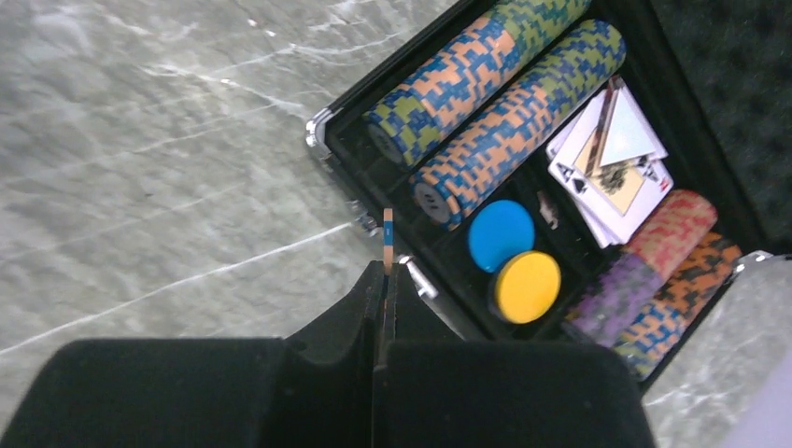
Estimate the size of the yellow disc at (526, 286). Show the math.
Actual size ≈ 5.0 cm
Opposite edges: (515, 322), (538, 252)
Apparent size = √((538 - 515)² + (322 - 252)²) = 74 px
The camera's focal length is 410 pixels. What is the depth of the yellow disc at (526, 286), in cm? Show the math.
Distance = focal length · actual size / apparent size = 410 · 5.0 / 74 = 27.7 cm
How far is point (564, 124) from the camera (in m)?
0.273
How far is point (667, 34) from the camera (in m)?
0.266
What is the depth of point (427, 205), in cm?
23.7
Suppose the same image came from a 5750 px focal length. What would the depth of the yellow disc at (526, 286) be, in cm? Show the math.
Distance = focal length · actual size / apparent size = 5750 · 5.0 / 74 = 388.5 cm
